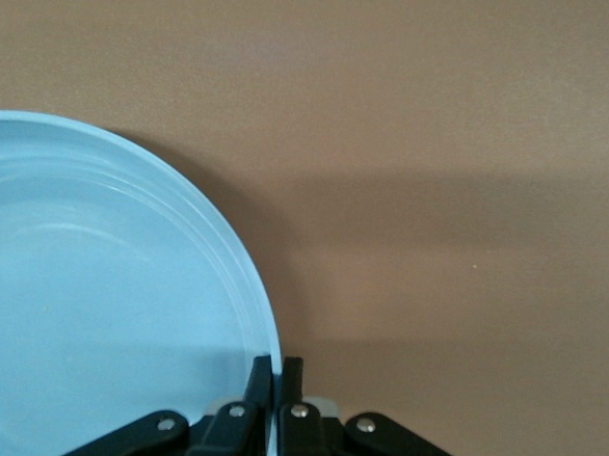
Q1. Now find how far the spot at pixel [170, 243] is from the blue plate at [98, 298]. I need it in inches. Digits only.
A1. 1.6

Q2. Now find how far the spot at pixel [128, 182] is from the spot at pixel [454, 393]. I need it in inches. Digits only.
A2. 6.5

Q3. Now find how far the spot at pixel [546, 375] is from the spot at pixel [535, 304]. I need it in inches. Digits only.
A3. 1.4

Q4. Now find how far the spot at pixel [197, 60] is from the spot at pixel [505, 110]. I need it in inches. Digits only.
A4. 4.8

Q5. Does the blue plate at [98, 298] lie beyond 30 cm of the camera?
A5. no

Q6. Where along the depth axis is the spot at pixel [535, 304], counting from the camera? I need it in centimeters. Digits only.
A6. 17.3

